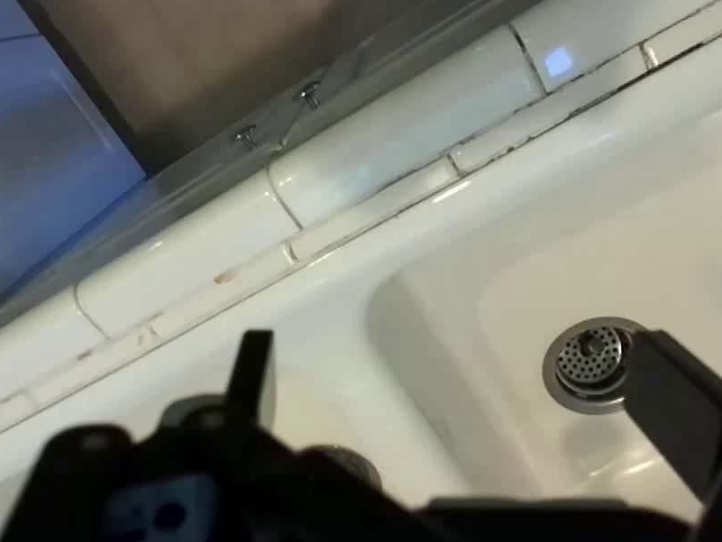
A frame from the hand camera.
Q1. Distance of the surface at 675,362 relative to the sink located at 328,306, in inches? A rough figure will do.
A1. 12

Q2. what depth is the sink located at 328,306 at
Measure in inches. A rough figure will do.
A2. 17

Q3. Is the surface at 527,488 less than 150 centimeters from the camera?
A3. yes

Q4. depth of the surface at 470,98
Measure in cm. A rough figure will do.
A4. 37

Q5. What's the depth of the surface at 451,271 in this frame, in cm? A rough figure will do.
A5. 63

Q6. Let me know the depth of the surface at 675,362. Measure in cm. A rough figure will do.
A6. 14

